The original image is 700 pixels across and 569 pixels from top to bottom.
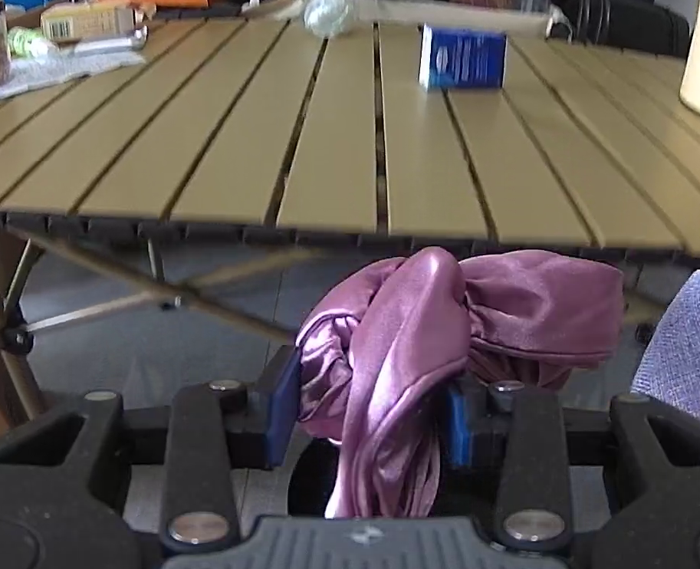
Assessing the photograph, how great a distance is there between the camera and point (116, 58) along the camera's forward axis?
1.872 ft

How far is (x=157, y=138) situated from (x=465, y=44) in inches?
11.08

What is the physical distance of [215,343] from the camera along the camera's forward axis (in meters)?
0.946

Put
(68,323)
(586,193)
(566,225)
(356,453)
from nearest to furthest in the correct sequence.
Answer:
(356,453), (566,225), (586,193), (68,323)

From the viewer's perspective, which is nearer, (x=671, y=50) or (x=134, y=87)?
(x=134, y=87)

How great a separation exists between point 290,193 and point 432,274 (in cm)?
20.8

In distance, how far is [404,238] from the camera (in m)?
0.300

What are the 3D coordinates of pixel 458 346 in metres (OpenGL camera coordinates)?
(0.024, -0.014, -0.127)

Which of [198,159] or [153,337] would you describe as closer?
[198,159]

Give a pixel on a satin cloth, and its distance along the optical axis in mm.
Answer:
[435, 321], 129 mm

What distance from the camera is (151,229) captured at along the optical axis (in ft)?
0.991

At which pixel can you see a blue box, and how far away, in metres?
(463, 58), 0.483 metres

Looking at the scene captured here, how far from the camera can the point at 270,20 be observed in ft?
2.389

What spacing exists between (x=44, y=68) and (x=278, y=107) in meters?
0.321

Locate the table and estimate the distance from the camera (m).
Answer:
(235, 137), 0.397 m

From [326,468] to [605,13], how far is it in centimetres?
70.5

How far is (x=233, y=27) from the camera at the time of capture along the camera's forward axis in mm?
698

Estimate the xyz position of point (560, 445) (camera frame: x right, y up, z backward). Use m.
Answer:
(0.031, -0.025, -0.080)

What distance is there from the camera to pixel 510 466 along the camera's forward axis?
0.250 feet

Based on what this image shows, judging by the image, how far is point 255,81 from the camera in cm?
50.5
